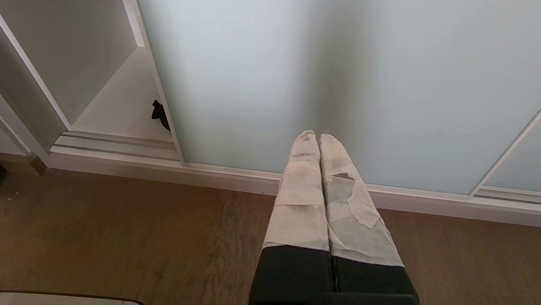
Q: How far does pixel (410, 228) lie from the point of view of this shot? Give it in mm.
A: 881 mm
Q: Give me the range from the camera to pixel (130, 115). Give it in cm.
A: 102.5 cm
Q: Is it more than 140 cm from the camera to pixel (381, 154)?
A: No
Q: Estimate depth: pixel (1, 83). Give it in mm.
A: 774 mm
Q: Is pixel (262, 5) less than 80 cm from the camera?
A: Yes
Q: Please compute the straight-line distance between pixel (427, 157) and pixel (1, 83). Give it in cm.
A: 104.1 cm
